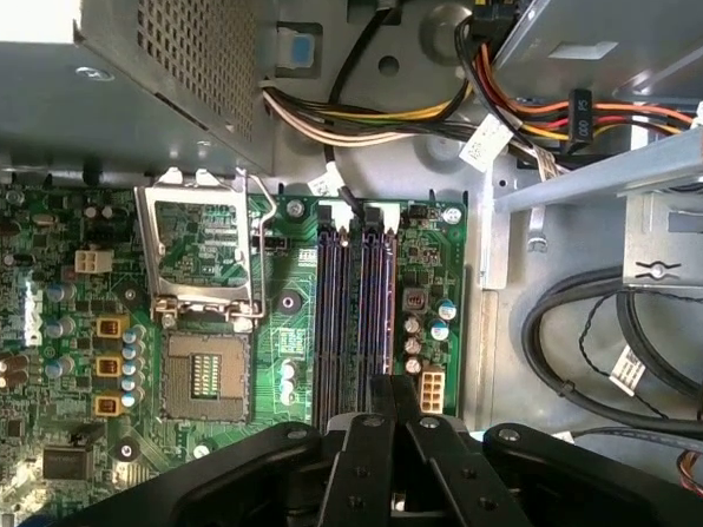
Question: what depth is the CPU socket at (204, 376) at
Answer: It's roughly 22.0 cm from the lens.

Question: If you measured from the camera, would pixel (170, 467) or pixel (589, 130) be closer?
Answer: Pixel (589, 130) is in front.

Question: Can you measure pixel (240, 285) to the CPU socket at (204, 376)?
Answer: Roughly 4.9 cm in a straight line.

